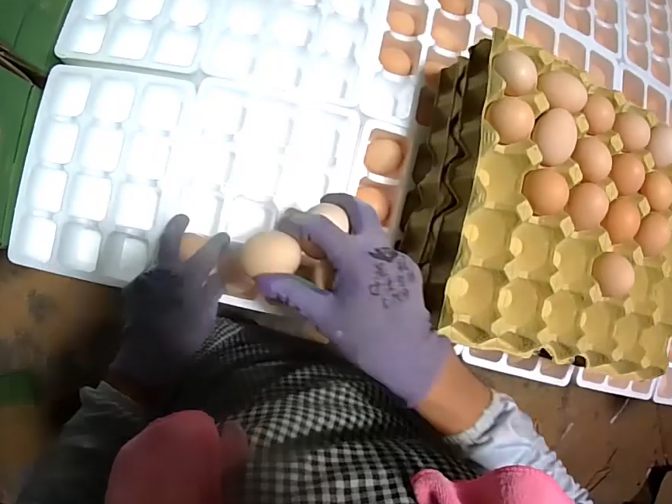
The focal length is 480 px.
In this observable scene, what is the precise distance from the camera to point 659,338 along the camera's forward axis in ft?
1.430

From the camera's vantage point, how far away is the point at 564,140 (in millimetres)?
377

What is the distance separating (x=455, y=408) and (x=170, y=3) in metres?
0.523

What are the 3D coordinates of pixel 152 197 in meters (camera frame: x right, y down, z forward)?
(-0.202, -0.063, 0.502)

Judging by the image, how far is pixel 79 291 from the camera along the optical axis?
4.002ft

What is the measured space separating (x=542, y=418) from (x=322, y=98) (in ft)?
4.937

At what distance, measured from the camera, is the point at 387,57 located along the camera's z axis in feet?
1.818

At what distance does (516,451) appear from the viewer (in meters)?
0.312

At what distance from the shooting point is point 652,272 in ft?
1.404

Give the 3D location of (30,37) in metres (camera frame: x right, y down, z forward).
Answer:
(-0.316, -0.238, 0.393)

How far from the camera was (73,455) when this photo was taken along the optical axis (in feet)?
1.031

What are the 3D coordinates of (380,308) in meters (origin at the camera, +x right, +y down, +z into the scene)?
(0.030, 0.038, 0.320)

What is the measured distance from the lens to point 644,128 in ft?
1.293

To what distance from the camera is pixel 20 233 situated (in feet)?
1.530

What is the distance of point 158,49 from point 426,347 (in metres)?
0.433

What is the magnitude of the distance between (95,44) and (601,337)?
63.7 cm
